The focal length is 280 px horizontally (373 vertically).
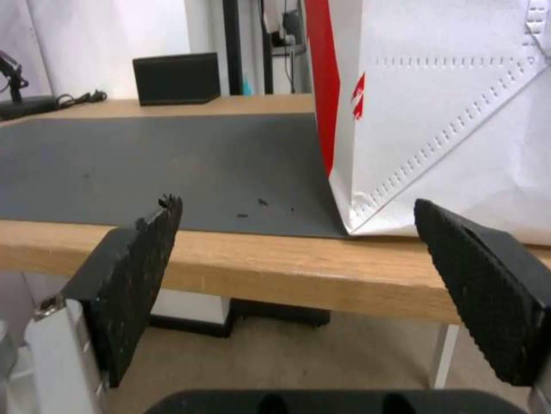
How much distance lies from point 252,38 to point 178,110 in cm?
73.8

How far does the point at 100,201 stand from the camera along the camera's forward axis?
0.342 m

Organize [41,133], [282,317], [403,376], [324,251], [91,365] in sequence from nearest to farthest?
[91,365] < [324,251] < [41,133] < [403,376] < [282,317]

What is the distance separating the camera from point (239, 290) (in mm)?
248

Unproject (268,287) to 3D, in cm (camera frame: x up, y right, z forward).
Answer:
(-5.1, -0.6, 24.0)

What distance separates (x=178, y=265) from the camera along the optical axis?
0.252 m

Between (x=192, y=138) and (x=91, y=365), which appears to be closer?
(x=91, y=365)

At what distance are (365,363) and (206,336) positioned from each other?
0.688 m

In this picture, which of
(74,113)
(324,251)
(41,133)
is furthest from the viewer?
(74,113)

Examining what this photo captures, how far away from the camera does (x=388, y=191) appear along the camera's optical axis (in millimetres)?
225

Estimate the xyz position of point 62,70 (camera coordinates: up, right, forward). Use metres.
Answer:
(0.358, -0.737, 0.962)

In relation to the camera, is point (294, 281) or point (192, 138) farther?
point (192, 138)

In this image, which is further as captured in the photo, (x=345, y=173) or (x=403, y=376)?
(x=403, y=376)

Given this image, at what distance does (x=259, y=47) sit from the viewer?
56.22 inches

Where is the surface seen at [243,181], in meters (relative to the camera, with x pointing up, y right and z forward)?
(0.026, -0.040, 0.359)

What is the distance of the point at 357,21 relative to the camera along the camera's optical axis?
0.196 m

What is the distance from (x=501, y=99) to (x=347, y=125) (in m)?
0.104

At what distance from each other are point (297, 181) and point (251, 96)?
1.739 feet

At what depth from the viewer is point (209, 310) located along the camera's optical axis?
123.0cm

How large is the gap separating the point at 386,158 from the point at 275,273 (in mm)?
112

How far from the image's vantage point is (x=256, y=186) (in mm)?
345

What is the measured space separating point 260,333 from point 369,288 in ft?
3.639

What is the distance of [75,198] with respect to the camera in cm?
35.3
